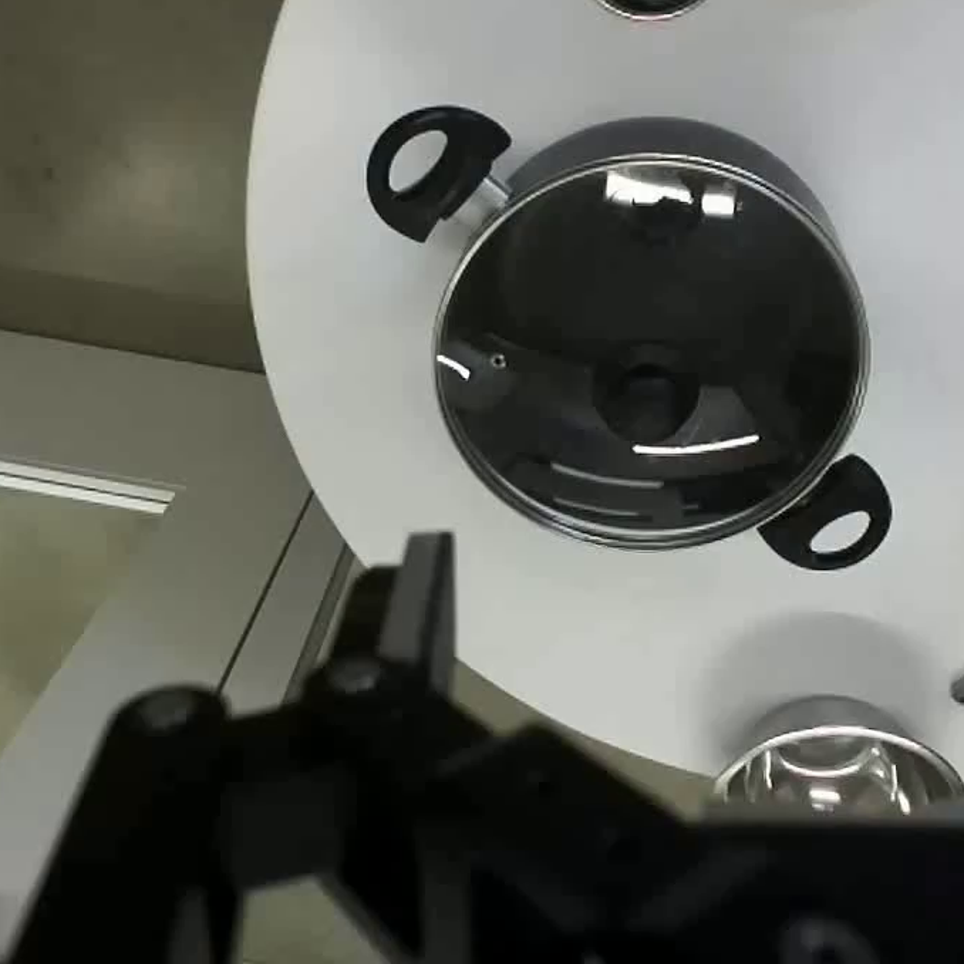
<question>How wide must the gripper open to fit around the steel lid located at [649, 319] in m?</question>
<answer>around 0.249 metres</answer>
